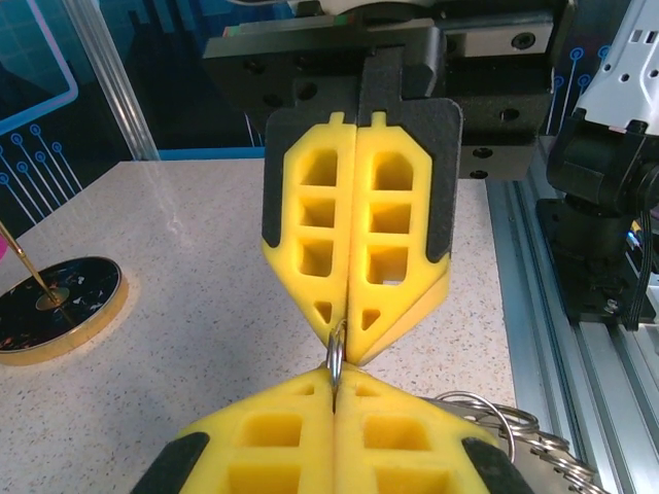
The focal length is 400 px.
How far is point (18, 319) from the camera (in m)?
0.436
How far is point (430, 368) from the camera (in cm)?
34.4
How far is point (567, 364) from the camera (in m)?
0.332
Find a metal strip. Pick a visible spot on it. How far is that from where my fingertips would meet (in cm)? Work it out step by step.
Where the fingertips would meet: at (334, 393), depth: about 9.3 cm
Metal strip: at (88, 21), depth: about 70.4 cm
Ahead = object depth - fingertip depth = 70.4 - 9.3 = 61.1 cm
Right of the fingertips: about -43.0 cm
Down from the fingertips: about -43.4 cm
Total distance = sqrt(ahead^2 + right^2 + down^2) = sqrt(61.1^2 + (-43.0)^2 + (-43.4)^2) = 86.4 cm
